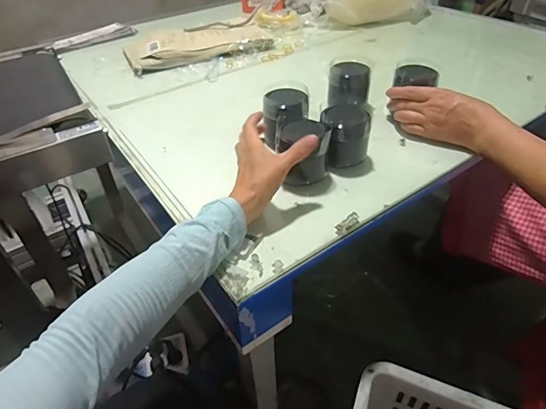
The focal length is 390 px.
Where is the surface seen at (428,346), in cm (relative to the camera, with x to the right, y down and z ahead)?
(37.5, 34.1, 98.3)

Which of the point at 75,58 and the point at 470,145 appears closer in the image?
the point at 470,145

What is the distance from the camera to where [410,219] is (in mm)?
1125

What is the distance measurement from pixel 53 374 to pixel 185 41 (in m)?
0.789

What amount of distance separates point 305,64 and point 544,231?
52.0cm

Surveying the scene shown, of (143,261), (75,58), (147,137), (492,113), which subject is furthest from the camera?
(75,58)

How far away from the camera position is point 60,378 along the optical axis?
0.280 metres

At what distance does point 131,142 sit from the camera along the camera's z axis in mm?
598

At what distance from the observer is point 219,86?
74.1cm

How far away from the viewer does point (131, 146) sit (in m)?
0.589

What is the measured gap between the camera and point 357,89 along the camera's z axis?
62.1 centimetres

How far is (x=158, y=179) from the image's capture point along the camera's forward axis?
1.765 feet

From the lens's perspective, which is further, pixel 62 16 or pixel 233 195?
pixel 62 16

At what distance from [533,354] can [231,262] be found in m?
0.818

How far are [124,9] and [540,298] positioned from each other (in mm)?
1506

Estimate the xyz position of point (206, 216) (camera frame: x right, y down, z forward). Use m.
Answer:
(-0.069, 0.011, 0.401)

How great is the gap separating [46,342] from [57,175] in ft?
0.825

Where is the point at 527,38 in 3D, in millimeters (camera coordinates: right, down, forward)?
(572, -375, 868)

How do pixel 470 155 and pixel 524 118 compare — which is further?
pixel 524 118

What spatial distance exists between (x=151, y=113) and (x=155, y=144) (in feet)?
0.351

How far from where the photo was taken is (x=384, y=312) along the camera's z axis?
1.015 metres

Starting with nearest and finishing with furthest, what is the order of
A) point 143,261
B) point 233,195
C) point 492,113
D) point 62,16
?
point 143,261
point 233,195
point 492,113
point 62,16

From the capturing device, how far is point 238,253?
0.426 m
